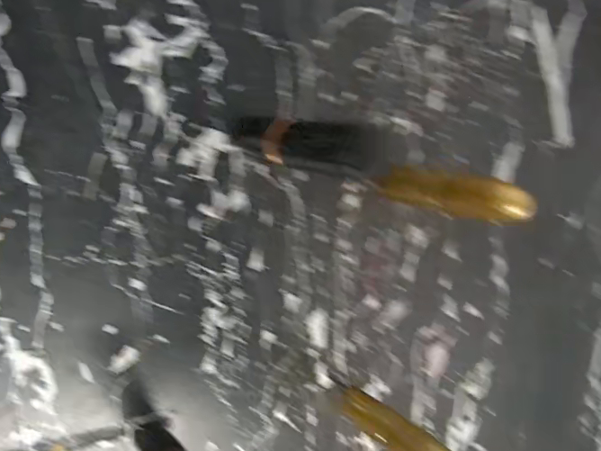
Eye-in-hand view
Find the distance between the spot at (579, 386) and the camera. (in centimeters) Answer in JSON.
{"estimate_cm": 48.5}
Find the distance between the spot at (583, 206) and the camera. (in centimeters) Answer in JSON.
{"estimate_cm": 44.6}
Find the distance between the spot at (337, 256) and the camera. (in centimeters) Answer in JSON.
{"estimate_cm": 34.4}
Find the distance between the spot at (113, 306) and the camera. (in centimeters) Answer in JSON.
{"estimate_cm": 27.3}
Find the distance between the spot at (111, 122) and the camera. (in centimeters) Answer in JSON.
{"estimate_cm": 25.7}
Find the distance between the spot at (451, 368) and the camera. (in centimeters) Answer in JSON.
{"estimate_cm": 41.2}
